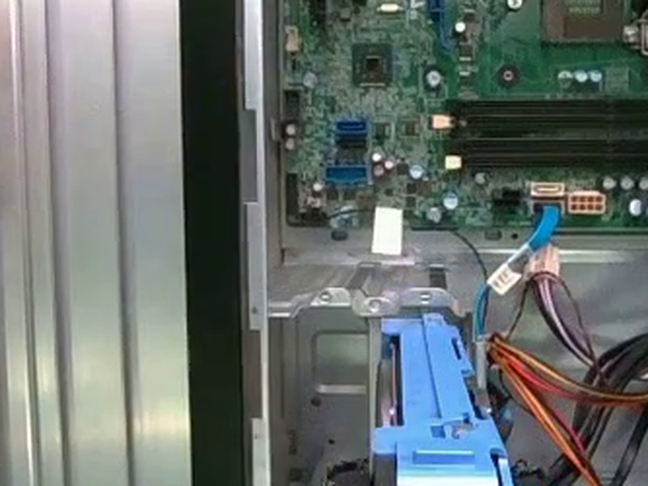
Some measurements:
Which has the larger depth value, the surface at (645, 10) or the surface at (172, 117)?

The surface at (172, 117)

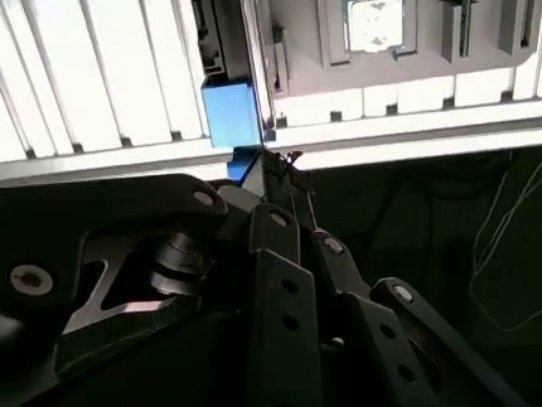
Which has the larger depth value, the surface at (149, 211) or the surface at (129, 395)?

The surface at (149, 211)

